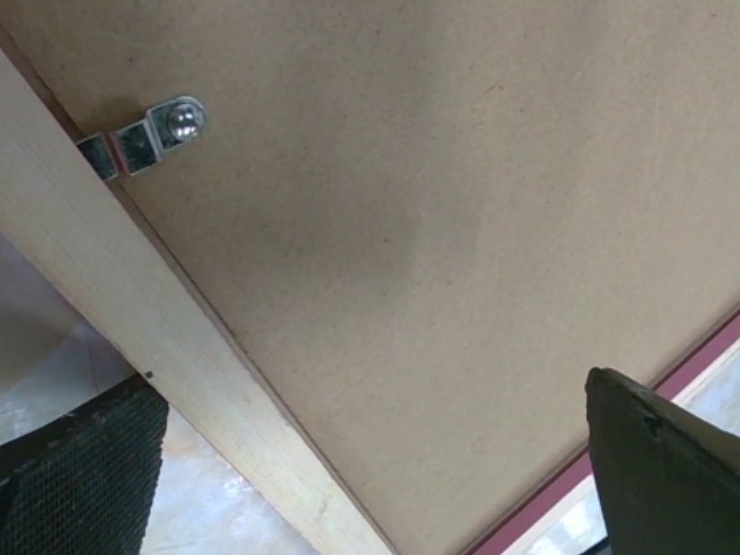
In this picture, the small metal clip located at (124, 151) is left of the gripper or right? Left.
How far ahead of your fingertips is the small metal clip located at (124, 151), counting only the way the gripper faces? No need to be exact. 1 cm.
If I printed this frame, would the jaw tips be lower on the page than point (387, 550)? No.
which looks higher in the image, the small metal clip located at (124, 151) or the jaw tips The small metal clip located at (124, 151).
